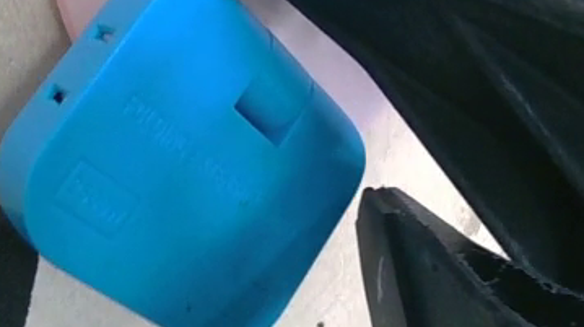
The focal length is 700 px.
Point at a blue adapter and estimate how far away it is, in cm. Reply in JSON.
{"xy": [181, 156], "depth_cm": 11.5}
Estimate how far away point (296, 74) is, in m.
0.13
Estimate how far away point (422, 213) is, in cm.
12.7
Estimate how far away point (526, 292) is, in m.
0.09
